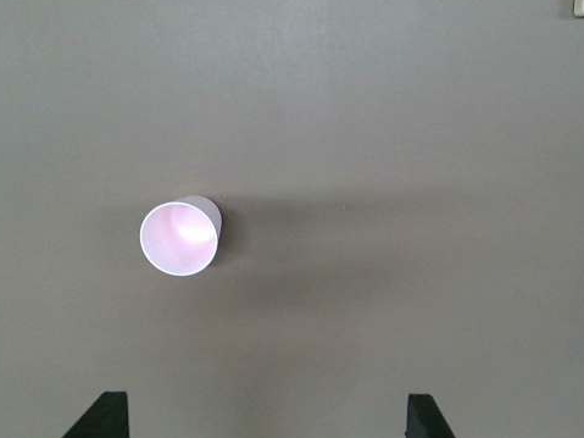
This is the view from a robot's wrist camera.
viewer distance to the empty cup located at (181, 238) (inches) = 21
sideways move to the empty cup located at (181, 238) (inches; count right as positive) = -5
